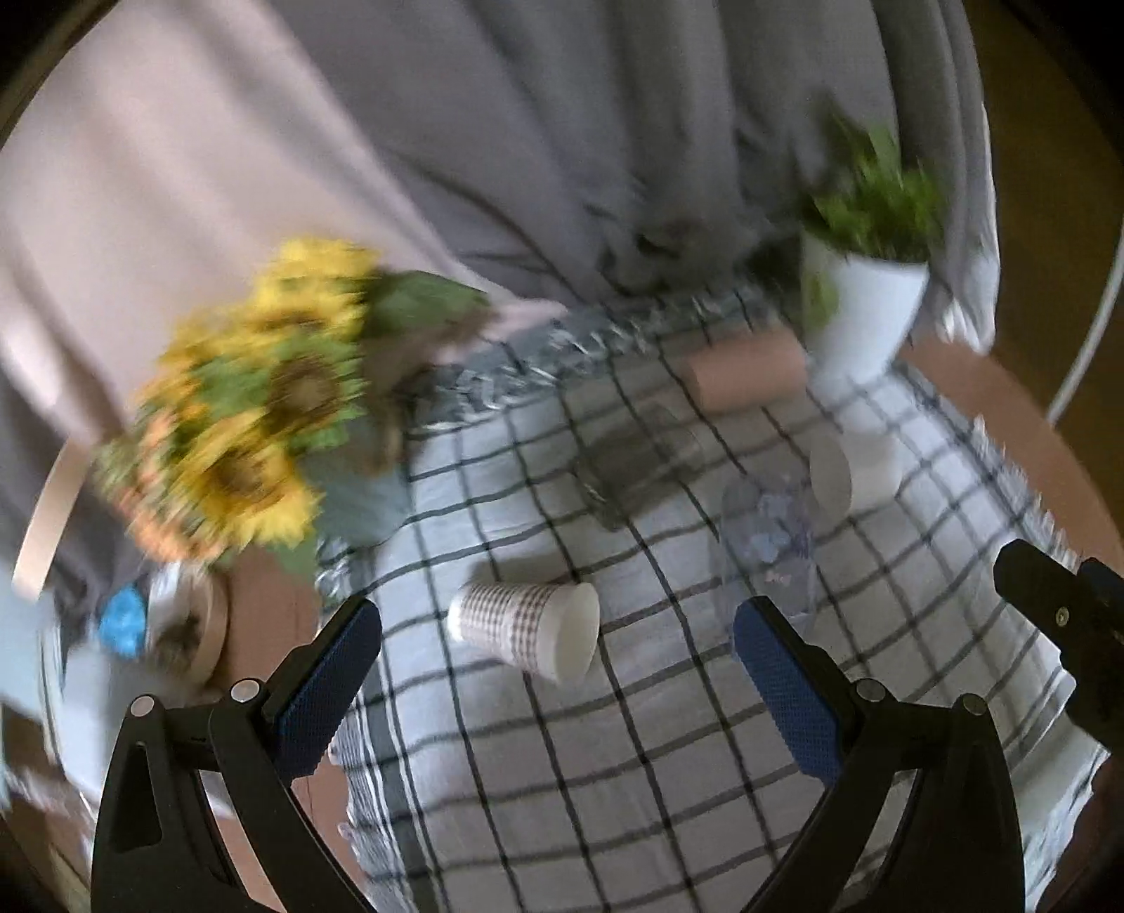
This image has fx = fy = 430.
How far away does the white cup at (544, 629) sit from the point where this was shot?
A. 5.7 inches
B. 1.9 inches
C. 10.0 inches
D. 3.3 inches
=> C. 10.0 inches
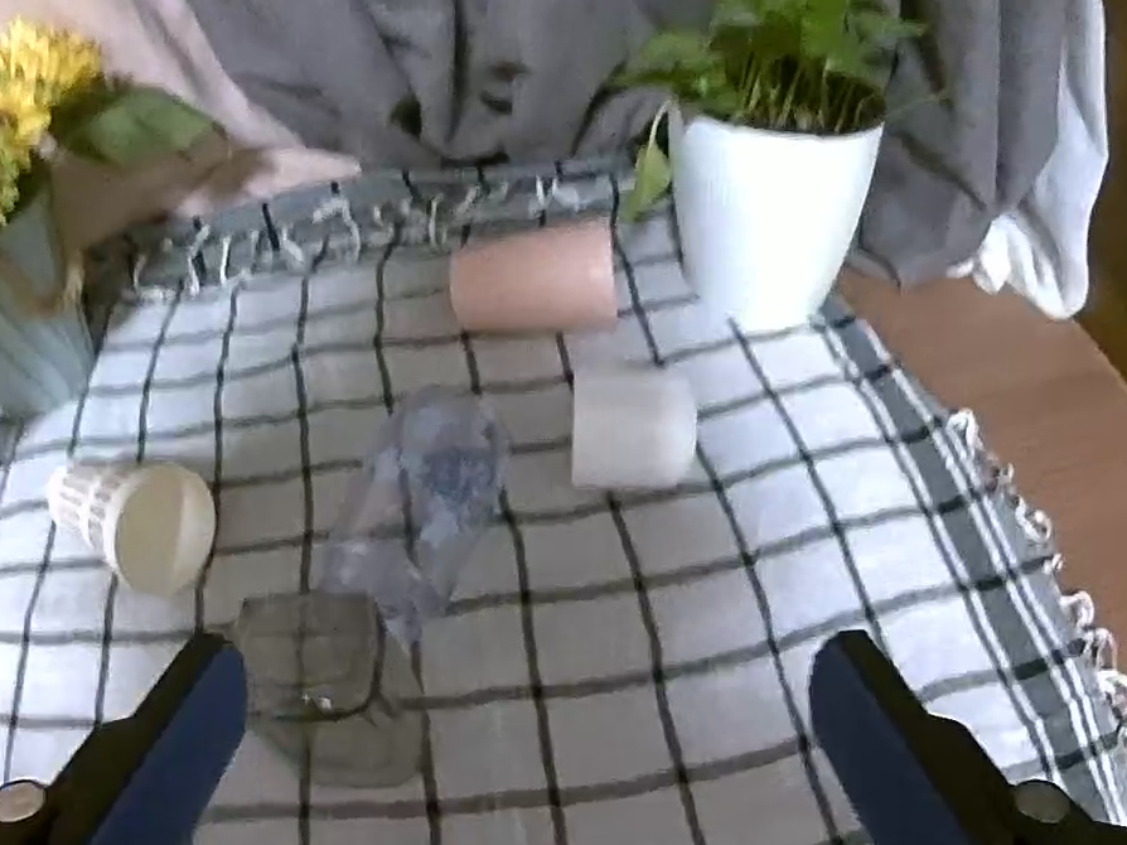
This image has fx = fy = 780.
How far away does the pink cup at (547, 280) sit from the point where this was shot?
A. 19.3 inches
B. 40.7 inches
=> A. 19.3 inches
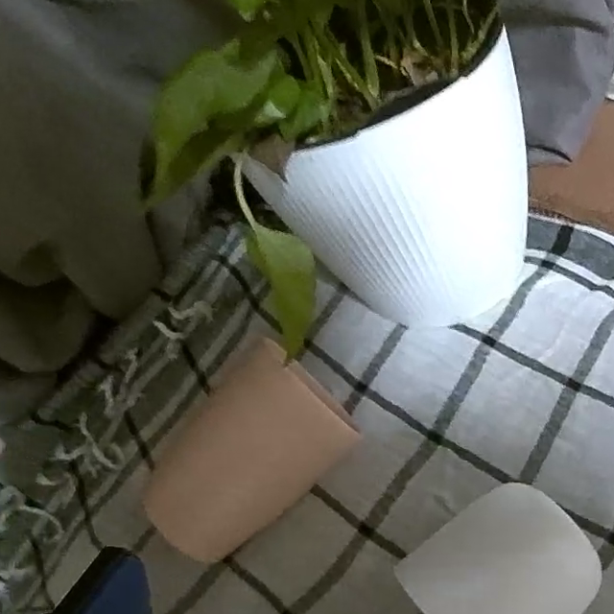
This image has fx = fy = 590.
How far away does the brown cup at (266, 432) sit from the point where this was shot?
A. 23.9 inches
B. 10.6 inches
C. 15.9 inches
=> B. 10.6 inches
